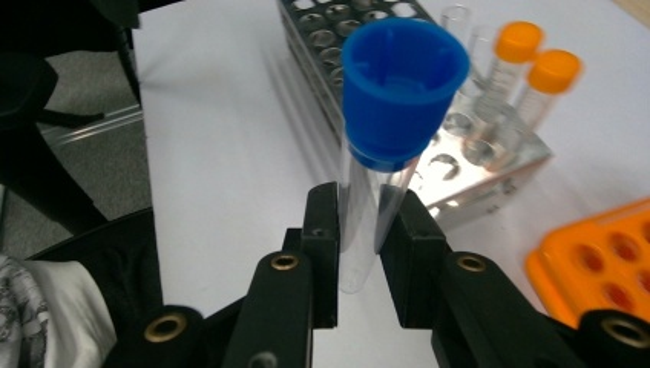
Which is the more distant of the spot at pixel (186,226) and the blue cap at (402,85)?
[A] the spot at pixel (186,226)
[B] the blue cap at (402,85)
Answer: A
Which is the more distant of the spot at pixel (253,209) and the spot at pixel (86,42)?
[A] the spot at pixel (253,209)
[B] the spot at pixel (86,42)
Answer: B
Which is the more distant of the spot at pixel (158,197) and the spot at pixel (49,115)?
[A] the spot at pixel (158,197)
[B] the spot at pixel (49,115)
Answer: B
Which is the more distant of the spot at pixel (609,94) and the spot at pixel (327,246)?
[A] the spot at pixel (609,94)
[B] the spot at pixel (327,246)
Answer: A
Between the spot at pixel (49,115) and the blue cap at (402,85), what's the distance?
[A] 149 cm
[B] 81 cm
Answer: A
